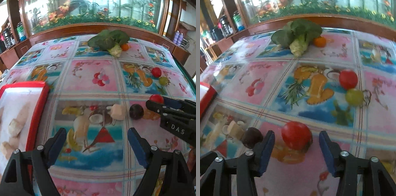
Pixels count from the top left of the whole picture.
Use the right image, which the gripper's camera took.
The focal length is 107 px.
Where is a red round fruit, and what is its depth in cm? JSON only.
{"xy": [296, 135], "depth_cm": 10.6}
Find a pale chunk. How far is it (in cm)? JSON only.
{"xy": [236, 129], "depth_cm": 12.7}
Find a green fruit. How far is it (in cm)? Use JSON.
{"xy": [354, 96], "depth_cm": 12.6}
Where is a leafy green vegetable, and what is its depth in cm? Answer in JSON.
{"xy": [298, 34], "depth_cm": 21.2}
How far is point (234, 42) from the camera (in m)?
1.074
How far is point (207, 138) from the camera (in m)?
0.150
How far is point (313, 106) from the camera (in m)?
0.151
